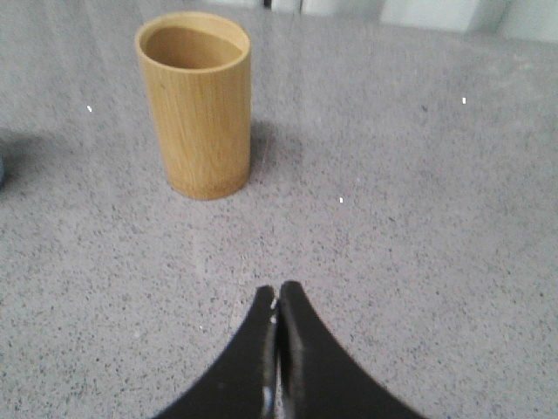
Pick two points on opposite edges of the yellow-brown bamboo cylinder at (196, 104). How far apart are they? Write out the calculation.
Real size ≈ 7.5 cm
Endpoints: (151, 115), (250, 92)
Apparent size = √((250 - 151)² + (115 - 92)²) = 102 px
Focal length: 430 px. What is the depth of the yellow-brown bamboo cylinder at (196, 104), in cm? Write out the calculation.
Distance from the camera = focal length · real size / apparent size = 430 · 7.5 / 102 = 31.6 cm
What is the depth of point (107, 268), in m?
0.33
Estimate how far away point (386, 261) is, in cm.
35.0
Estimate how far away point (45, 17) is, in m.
0.57
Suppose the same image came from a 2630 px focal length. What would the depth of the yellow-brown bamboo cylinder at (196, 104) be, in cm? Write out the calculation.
Distance from the camera = focal length · real size / apparent size = 2630 · 7.5 / 102 = 193.4 cm
